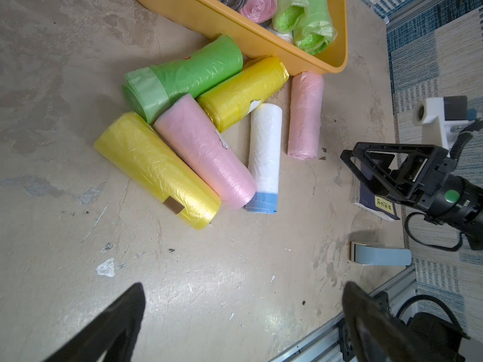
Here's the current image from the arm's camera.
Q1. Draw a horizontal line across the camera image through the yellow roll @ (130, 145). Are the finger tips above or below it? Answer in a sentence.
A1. The finger tips appear below the yellow roll @ (130, 145) in the camera image.

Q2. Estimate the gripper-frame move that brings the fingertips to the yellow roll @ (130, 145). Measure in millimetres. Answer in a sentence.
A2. The fingertips will meet the yellow roll @ (130, 145) after a gripper-frame move of 103mm to the left, 28mm up and 113mm forward.

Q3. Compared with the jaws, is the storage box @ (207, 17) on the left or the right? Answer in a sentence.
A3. Aligning the TCP with the storage box @ (207, 17) requires a shift to the left.

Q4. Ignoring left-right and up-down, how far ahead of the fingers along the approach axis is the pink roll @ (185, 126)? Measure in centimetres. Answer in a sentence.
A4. Projected onto the approach axis, the distance from the fingertips to the pink roll @ (185, 126) comes to 14.5cm.

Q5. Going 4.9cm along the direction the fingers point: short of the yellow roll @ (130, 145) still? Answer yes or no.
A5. yes

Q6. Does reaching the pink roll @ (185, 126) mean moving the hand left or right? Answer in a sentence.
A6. To reach the pink roll @ (185, 126), the hand has to go left.

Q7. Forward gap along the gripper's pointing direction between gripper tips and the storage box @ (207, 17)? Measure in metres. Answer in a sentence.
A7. The along-axis distance from the fingertips to the storage box @ (207, 17) works out to 0.216m.

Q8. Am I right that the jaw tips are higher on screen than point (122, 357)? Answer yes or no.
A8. Yes.

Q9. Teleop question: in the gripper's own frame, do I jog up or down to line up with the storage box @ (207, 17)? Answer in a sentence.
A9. In the gripper frame, pointing straight at the storage box @ (207, 17) requires the gripper to move up.

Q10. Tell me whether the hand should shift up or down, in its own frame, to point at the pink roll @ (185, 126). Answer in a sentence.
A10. In the gripper's own frame, pointing straight at the pink roll @ (185, 126) requires the gripper to move up.

